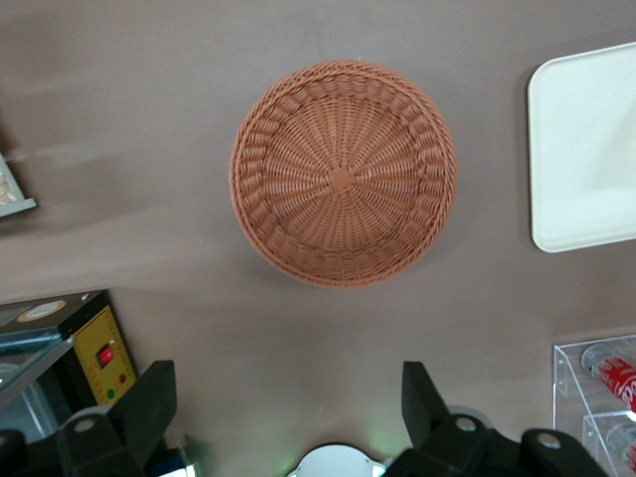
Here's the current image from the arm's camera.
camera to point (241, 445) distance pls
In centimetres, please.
70
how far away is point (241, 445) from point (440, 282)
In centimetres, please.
47
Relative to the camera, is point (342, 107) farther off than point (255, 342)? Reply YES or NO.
NO
